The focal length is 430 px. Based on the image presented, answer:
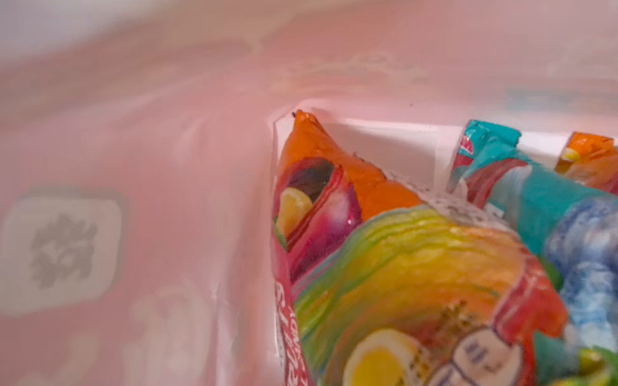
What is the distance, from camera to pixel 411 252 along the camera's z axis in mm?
96

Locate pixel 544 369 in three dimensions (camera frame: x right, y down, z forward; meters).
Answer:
(0.046, 0.032, 0.076)

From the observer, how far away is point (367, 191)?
12.0 centimetres

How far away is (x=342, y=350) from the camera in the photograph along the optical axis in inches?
3.57

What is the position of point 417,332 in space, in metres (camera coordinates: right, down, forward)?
(0.022, 0.026, 0.081)

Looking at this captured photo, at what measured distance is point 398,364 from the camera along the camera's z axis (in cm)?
8.0

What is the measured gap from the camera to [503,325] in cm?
7.8

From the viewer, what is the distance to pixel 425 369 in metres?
0.077

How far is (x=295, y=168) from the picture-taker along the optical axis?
5.72 inches

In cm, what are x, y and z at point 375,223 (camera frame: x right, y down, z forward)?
(1.8, 0.8, 10.7)

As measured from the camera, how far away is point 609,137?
0.552 feet

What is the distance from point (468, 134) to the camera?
184mm
